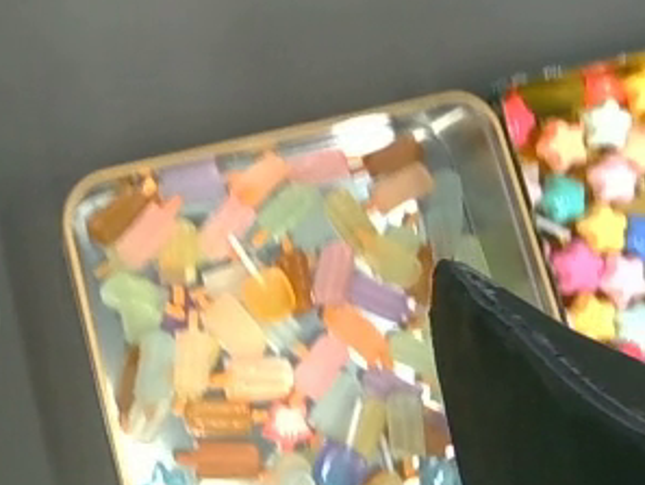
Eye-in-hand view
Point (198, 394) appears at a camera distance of 357mm.
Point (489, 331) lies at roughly 121mm from the camera.
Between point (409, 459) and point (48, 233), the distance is 182mm.
